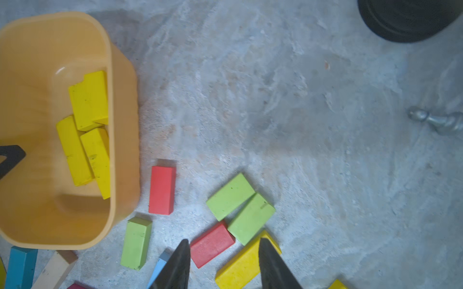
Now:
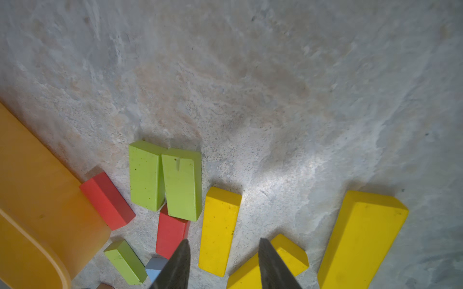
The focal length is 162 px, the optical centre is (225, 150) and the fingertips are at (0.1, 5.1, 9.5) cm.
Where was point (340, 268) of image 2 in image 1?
out of view
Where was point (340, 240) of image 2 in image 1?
out of view
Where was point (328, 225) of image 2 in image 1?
out of view
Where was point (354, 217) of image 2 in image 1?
out of view
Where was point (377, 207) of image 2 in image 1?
out of view
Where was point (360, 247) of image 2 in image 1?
out of view
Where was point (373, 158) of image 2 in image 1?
[355, 268]
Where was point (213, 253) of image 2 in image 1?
[238, 276]
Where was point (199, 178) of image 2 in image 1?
[264, 220]
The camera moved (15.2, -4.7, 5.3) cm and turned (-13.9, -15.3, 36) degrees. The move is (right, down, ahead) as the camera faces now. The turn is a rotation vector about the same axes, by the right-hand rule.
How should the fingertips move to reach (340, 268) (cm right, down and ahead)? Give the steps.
In image 1: out of view, so can't triangulate
Estimated depth: about 12.8 cm
Right of the camera: about 9.1 cm
Down from the camera: about 8.7 cm
Offset = (right, down, depth) - fingertips = (9.1, 8.7, 12.8) - (0.1, 5.1, 9.5) = (9.0, 3.6, 3.3) cm
Would closing now pinch that exact spot? no
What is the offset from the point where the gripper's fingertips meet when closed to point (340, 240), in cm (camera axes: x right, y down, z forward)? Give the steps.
In image 1: out of view, so can't triangulate
Estimated depth: about 12.0 cm
Right of the camera: about 8.5 cm
Down from the camera: about 6.2 cm
Offset = (right, down, depth) - fingertips = (8.5, 6.2, 12.0) - (0.1, 5.1, 9.5) = (8.4, 1.1, 2.5) cm
Would closing now pinch that exact spot? no
